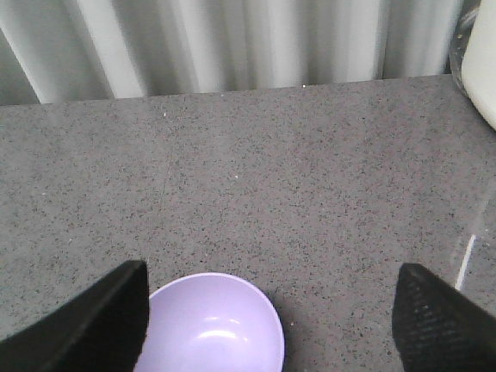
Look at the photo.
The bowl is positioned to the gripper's left.
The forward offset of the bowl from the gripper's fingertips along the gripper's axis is 200 mm.
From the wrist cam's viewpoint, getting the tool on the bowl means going down.
